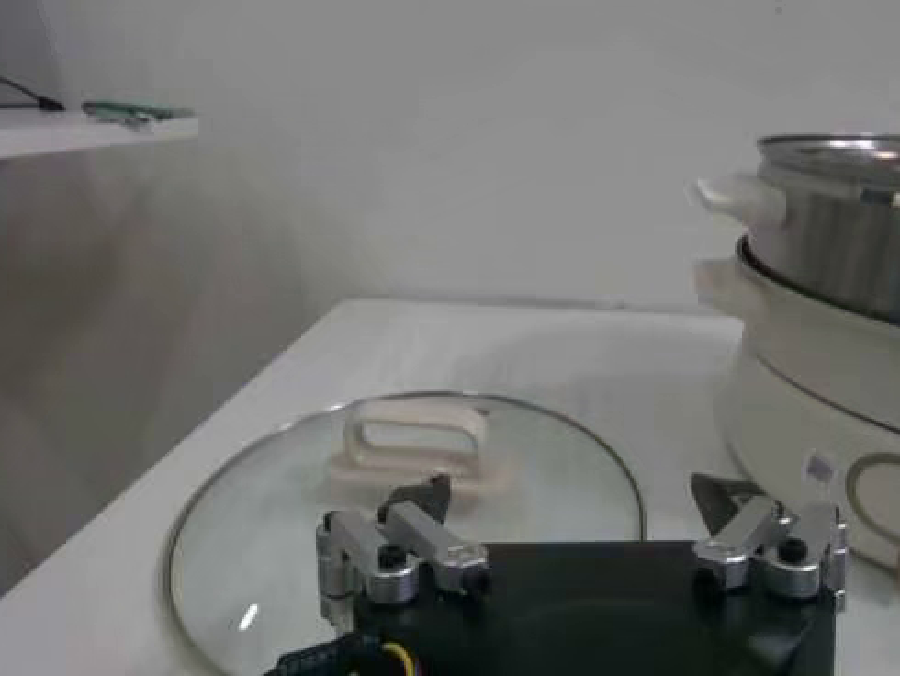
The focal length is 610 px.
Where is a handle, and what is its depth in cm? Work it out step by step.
Location: (739, 195)
Opposite edges: (698, 181), (785, 213)
Size in pixels = sqrt((785 - 698)^2 + (213 - 181)^2) = 93 px
True size ≈ 5.9 cm
Distance = focal length * true size / size in pixels = 610 * 5.9 / 93 = 38.7 cm
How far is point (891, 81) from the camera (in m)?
0.60
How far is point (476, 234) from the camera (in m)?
0.70
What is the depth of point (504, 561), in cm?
16.0
